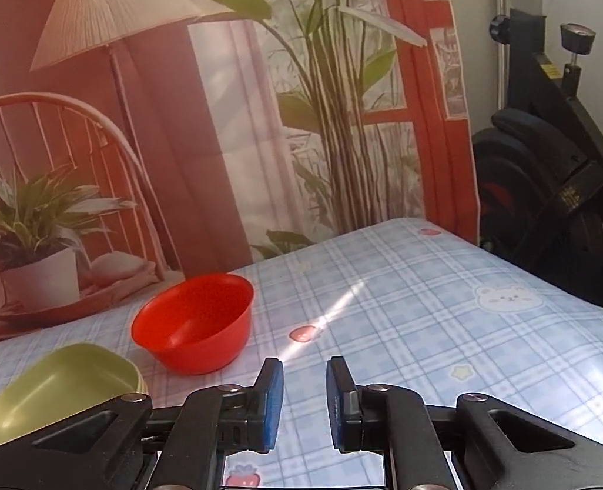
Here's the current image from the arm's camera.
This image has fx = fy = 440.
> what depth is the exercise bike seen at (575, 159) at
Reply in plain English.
The camera is 22.0 inches from the exercise bike seen at (575, 159).
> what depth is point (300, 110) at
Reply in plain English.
The camera is 23.7 inches from point (300, 110).
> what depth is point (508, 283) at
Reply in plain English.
The camera is 15.5 inches from point (508, 283).
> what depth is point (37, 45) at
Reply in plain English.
The camera is 18.7 inches from point (37, 45).
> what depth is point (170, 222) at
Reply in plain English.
The camera is 24.9 inches from point (170, 222).
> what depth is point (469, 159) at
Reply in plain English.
The camera is 26.6 inches from point (469, 159).
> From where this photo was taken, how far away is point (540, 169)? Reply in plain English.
About 25.3 inches.
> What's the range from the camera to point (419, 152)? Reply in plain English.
Looks like 25.6 inches.
